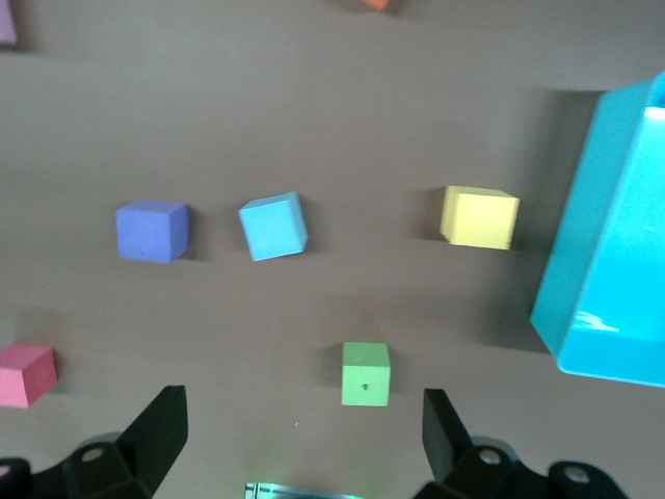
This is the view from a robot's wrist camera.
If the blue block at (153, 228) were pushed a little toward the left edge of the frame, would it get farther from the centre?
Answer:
Yes.
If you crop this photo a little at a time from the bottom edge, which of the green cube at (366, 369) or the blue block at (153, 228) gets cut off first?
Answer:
The green cube.
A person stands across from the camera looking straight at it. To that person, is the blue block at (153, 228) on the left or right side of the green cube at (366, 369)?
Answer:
Right.
